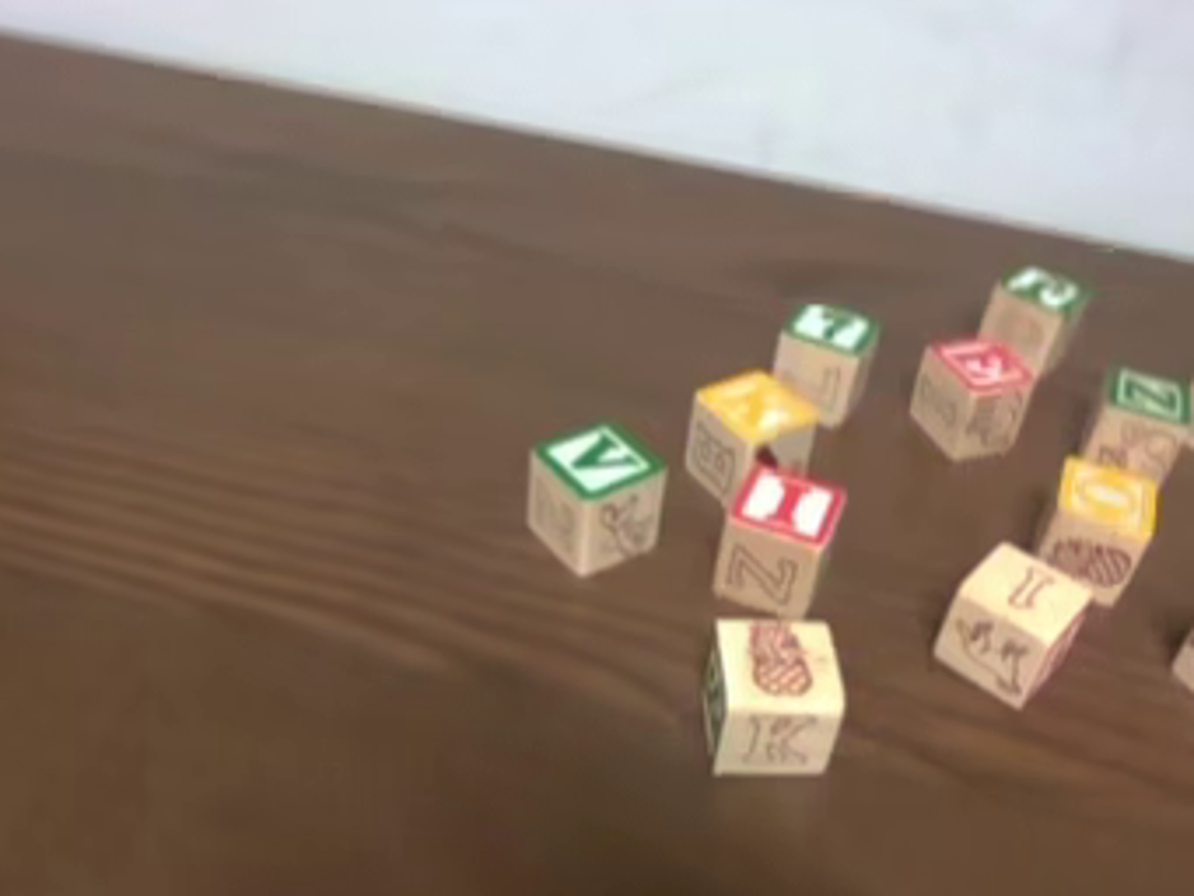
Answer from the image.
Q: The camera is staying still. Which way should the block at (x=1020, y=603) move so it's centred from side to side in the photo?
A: left
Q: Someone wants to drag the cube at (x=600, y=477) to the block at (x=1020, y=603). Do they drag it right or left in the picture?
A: right
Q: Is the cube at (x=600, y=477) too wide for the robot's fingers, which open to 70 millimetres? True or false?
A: false
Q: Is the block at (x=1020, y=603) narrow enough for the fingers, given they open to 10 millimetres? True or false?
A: false
